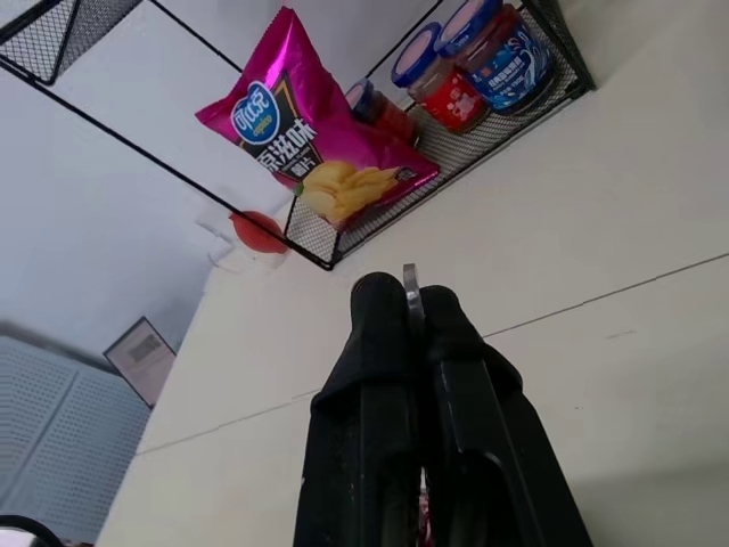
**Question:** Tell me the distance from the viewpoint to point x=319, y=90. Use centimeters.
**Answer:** Estimated at 37 centimeters.

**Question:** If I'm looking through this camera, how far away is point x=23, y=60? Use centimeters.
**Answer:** 32 centimeters.

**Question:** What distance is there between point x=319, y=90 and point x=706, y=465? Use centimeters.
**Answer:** I'd say 34 centimeters.

